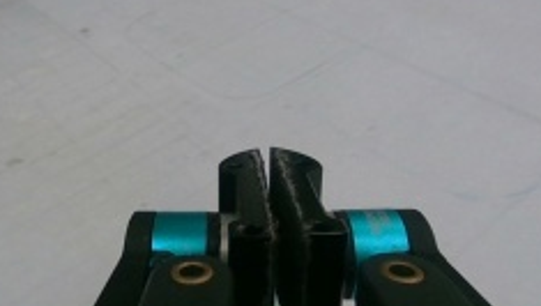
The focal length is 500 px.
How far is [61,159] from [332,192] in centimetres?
13.8

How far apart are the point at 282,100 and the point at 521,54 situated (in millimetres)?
140

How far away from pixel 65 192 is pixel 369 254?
0.189 m

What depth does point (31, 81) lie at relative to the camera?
1.018 feet

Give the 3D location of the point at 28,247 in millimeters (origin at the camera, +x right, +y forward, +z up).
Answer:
(-105, 205, -41)

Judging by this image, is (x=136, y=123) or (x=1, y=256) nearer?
(x=1, y=256)

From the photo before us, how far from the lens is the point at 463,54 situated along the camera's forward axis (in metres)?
0.307

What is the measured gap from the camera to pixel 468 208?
21.4 cm

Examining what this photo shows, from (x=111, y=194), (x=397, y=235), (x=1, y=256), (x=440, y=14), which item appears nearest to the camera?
(x=397, y=235)

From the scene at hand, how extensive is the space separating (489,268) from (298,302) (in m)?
0.139

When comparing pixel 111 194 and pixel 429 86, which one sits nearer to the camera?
pixel 111 194

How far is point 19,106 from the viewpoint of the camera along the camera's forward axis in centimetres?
28.8

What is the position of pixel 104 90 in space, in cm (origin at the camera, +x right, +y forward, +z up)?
(-10.1, 29.6, 3.8)

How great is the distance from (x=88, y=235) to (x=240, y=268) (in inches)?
6.09

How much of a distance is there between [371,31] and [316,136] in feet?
0.375

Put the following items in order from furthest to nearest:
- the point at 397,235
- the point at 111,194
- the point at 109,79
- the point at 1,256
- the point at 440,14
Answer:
the point at 440,14, the point at 109,79, the point at 111,194, the point at 1,256, the point at 397,235

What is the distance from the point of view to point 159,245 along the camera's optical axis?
8.0 cm

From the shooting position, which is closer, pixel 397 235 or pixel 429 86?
pixel 397 235

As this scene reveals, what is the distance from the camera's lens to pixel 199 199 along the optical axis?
223mm

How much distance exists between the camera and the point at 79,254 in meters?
0.202

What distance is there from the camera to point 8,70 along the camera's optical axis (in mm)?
322

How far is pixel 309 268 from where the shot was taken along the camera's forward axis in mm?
74

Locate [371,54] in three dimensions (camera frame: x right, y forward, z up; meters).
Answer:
(0.059, 0.311, 0.059)
